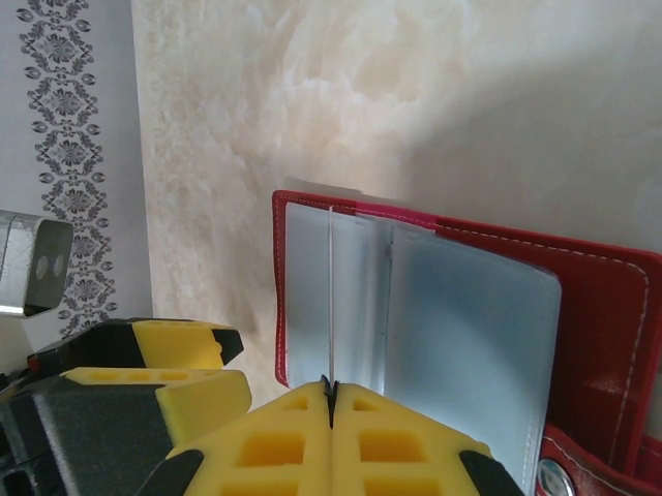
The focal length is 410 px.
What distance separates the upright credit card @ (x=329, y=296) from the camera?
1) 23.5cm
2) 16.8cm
2

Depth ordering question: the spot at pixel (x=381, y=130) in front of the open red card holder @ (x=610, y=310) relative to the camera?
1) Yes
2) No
2

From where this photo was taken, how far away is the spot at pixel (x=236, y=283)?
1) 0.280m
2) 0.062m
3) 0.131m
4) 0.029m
1

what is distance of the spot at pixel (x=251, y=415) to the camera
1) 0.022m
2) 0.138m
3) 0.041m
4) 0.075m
4

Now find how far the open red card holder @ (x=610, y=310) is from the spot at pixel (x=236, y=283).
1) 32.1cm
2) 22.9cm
2

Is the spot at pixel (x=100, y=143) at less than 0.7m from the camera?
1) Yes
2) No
1

